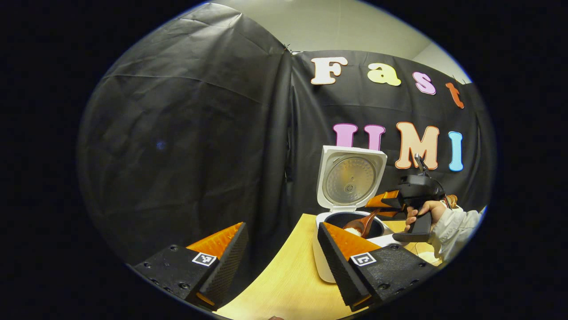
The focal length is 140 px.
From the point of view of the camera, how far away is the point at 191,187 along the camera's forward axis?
33.1 centimetres

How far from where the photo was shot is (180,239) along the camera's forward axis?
0.911ft

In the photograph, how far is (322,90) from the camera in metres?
0.87

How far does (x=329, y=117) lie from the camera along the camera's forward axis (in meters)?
0.86

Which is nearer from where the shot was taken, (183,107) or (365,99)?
(183,107)

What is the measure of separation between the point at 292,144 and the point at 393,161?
64.9 cm

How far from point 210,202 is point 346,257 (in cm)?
42.9

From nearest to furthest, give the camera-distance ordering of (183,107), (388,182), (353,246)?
(353,246) → (183,107) → (388,182)

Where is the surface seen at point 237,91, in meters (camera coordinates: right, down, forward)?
(-0.167, -0.292, 0.444)

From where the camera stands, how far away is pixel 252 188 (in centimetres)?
58.8

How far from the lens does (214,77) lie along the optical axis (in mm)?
334

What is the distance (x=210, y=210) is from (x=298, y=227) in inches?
16.34

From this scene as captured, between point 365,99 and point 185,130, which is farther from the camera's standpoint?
point 365,99

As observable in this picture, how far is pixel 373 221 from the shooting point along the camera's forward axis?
1.208ft

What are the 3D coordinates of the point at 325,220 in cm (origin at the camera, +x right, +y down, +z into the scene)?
(13.5, 21.0, 39.8)

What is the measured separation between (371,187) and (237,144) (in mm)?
518

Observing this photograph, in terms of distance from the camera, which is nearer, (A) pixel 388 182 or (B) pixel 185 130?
(B) pixel 185 130

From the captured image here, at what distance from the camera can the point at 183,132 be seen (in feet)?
0.96

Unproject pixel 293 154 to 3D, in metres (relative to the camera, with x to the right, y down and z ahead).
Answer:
(0.062, -0.046, 0.870)

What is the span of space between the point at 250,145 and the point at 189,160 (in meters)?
0.28

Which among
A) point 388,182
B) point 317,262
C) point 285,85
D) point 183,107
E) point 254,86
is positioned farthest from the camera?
point 285,85

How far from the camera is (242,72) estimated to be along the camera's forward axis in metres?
0.44

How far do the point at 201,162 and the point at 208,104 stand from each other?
0.19m
